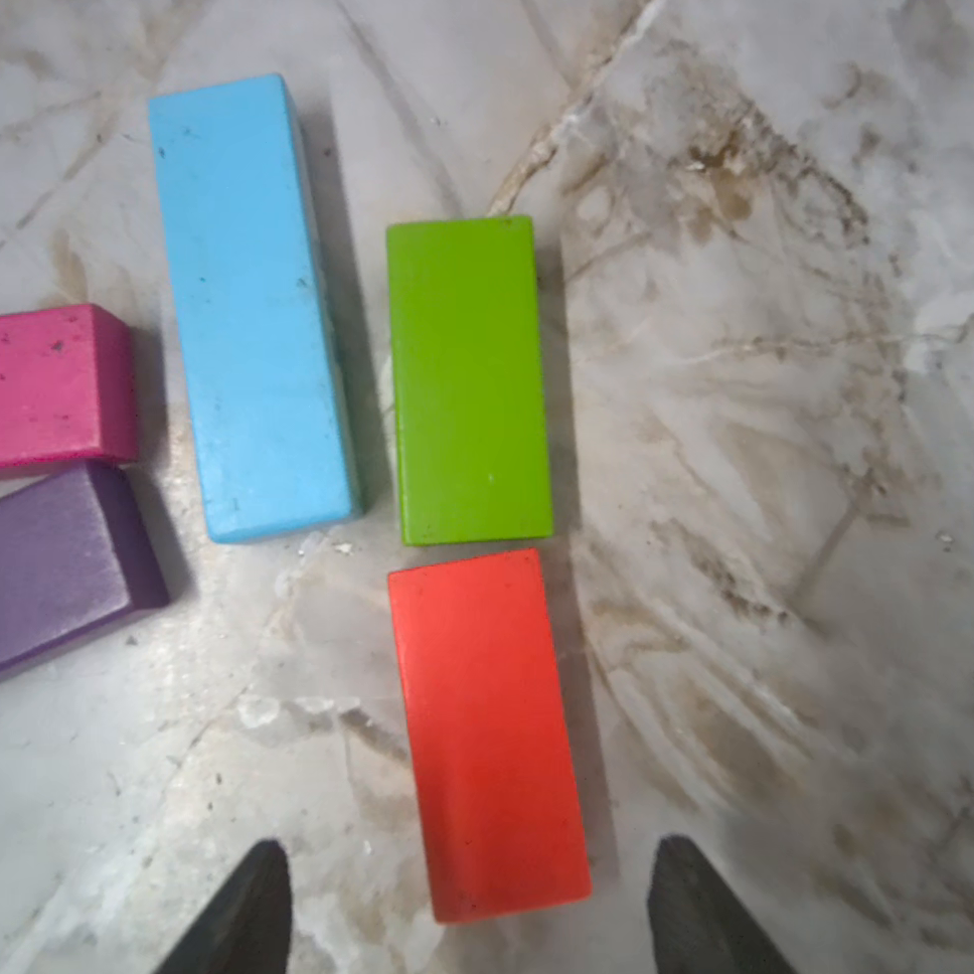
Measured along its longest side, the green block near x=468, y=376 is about six centimetres.
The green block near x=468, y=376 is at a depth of thirteen centimetres.
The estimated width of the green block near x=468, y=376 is three centimetres.
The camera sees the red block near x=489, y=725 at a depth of thirteen centimetres.
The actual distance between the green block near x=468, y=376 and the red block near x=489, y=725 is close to six centimetres.
